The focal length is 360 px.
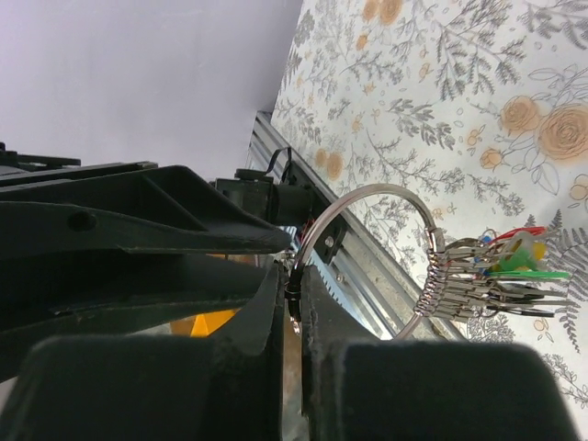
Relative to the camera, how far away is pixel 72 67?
59.7 cm

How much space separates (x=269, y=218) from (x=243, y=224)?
35.5cm

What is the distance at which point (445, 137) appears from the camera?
34.3cm

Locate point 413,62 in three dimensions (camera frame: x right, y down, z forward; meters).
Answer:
(0.124, -0.172, 0.380)

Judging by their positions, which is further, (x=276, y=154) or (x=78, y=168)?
(x=276, y=154)

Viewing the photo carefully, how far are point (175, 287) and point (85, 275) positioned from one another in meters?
0.041

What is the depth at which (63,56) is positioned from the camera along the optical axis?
0.584 metres

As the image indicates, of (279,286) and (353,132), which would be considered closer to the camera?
(279,286)

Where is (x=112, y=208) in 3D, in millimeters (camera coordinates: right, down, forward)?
(-82, -7, 159)

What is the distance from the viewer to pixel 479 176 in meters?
0.311

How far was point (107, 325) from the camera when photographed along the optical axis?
14.8 centimetres

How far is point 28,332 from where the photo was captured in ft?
0.443

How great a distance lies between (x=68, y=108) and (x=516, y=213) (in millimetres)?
703

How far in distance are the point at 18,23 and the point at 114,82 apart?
144 mm

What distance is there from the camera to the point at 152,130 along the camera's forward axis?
27.85 inches

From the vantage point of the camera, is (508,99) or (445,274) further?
(508,99)

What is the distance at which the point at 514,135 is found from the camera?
28.4 centimetres
